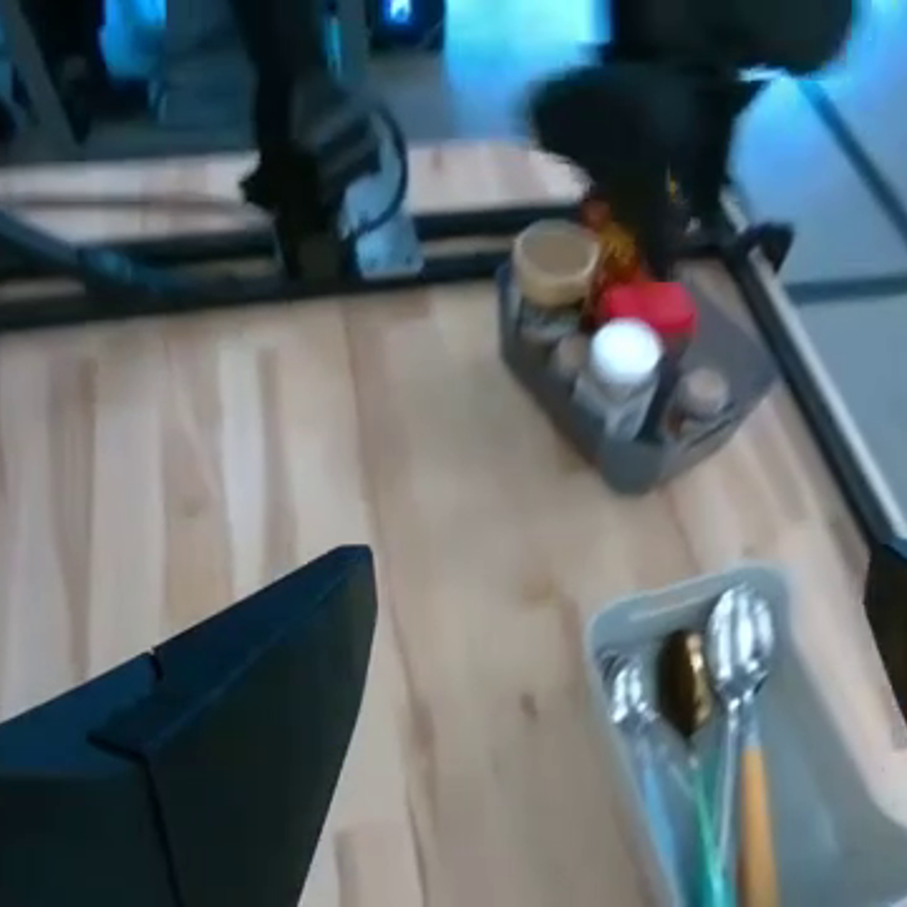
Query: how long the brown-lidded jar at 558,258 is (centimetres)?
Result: 8.7 cm
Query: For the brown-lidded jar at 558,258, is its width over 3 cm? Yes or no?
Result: yes
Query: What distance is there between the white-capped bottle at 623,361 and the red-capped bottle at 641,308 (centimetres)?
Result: 7.1 cm
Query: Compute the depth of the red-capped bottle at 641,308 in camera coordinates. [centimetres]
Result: 59.7 cm
